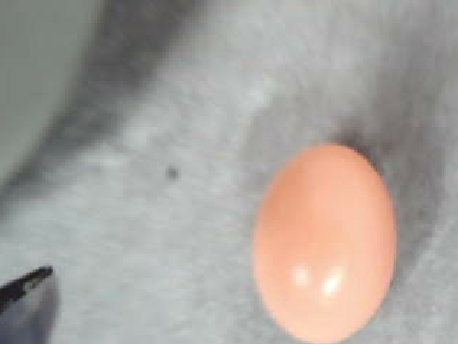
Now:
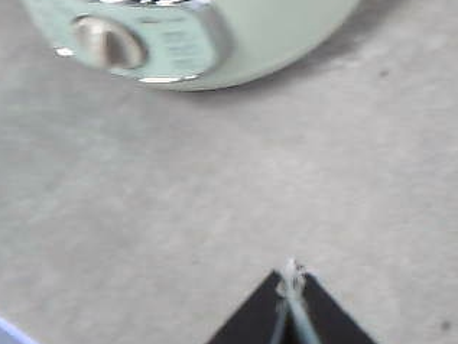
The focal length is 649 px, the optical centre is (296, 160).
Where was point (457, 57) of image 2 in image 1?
[300, 122]
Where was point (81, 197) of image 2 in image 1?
out of view
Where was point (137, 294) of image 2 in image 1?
out of view
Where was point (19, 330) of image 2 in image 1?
out of view
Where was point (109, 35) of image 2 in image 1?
out of view
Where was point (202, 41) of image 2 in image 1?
out of view
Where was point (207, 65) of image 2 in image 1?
out of view
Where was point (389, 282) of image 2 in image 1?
out of view
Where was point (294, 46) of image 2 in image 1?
out of view
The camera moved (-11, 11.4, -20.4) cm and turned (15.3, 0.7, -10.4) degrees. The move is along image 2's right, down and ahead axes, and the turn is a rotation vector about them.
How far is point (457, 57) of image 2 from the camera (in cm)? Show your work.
Match in image 1: (300, 122)
Lens distortion: small
With the camera's turn undone = (300, 122) rotated by (-15.3, -0.7, 10.4) degrees = (283, 297)
Parallax in y = 297 - 57 = 240 px
Pixels from centre = 297 - 160 = 137 px
Depth = (focal length * move down - pixels from centre * move ahead) / parallax = (649 * 11.4 - 137 * (-20.4)) / 240 = (7398.6 - (-2794.8)) / 240 = 10193.4 / 240 = 42.5 cm
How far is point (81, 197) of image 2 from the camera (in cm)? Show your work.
Match in image 1: out of view, so can't triangulate
Estimated depth ~ 41.6 cm
